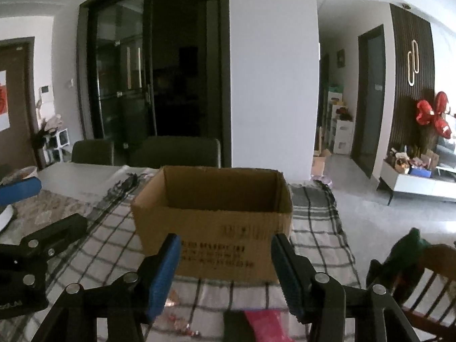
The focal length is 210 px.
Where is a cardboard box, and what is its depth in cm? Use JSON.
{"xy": [212, 219], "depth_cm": 26.3}
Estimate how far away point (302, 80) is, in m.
1.168
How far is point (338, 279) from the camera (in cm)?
30.5
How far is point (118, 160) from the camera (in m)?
1.918
